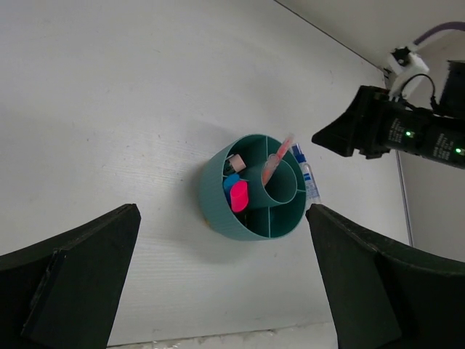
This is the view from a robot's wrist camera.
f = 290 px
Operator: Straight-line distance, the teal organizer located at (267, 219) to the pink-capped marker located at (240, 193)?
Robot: 67 millimetres
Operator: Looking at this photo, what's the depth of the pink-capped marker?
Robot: 338 millimetres
